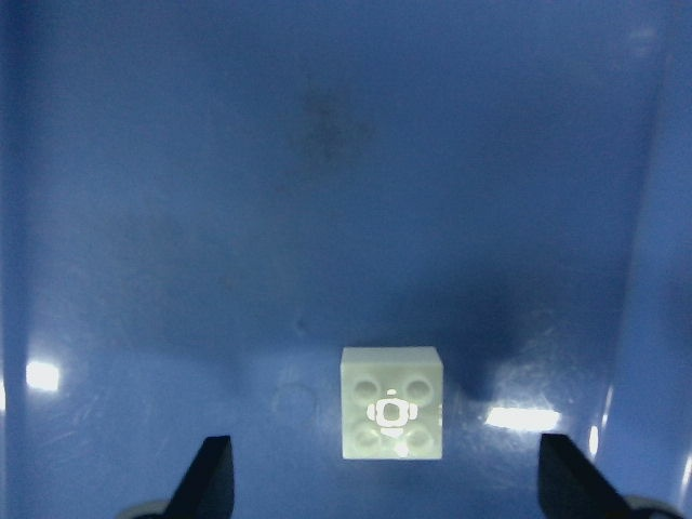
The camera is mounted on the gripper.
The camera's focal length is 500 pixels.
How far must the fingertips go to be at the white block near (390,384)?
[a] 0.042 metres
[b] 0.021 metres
b
